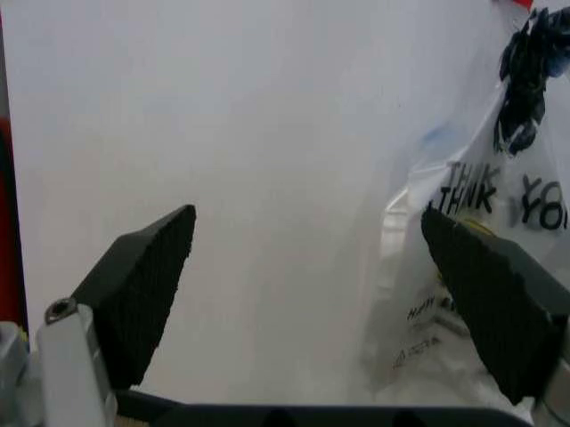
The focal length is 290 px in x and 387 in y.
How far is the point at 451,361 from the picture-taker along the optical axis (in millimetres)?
491

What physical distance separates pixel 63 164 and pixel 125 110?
5.62 inches

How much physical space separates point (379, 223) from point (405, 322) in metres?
0.126

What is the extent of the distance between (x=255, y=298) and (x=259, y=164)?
184mm

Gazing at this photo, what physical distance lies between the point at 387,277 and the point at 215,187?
0.301 meters

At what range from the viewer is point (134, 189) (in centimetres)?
50.6

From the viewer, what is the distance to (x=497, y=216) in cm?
43.6

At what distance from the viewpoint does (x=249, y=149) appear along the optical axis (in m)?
0.477

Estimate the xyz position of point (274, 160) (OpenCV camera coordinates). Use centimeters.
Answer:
(-1.6, -6.6, 47.7)

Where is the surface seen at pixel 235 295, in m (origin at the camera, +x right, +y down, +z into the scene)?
(-0.090, 0.112, 0.531)

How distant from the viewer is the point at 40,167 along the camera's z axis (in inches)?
20.17

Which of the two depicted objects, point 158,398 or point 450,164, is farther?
point 158,398

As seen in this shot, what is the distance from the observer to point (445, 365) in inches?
19.45

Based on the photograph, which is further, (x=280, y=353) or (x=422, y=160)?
(x=280, y=353)

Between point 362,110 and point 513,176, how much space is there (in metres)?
0.230

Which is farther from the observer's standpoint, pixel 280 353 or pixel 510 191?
pixel 280 353

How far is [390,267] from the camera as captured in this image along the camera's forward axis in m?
0.443

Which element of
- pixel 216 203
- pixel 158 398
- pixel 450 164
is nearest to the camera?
pixel 450 164

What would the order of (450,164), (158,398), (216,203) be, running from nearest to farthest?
1. (450,164)
2. (216,203)
3. (158,398)

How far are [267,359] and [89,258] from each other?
36.5 centimetres

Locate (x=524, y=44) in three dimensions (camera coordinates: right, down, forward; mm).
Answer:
(314, -168, 380)

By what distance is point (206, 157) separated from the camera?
19.10 inches

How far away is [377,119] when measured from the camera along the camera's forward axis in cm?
45.3
